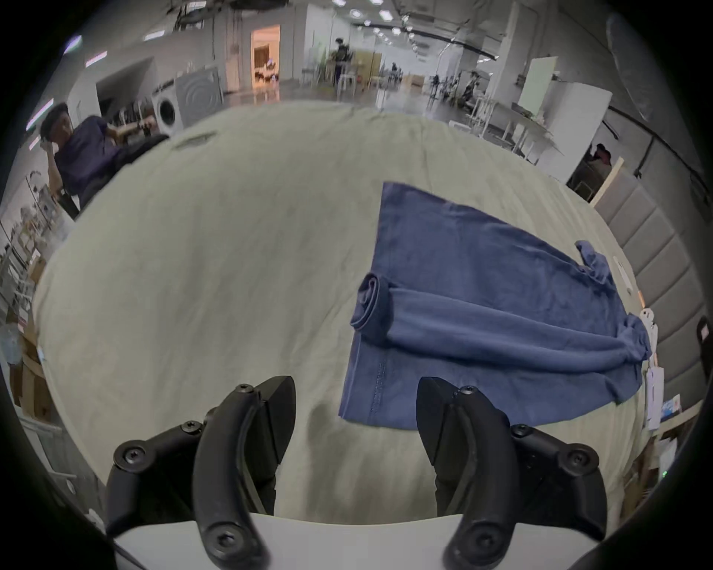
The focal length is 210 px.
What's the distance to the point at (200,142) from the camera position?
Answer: 36.6 cm.
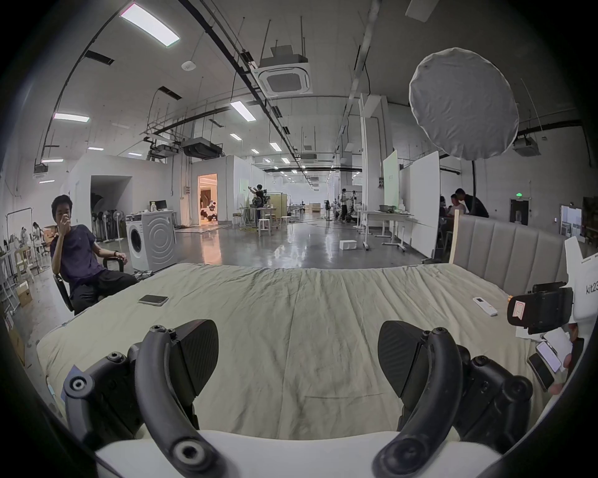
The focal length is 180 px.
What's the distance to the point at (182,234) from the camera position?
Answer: 523.3 cm.
